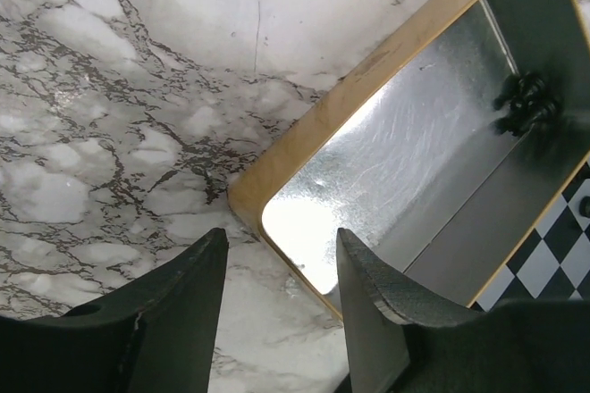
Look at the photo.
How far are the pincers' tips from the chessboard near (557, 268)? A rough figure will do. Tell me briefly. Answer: roughly 233 millimetres
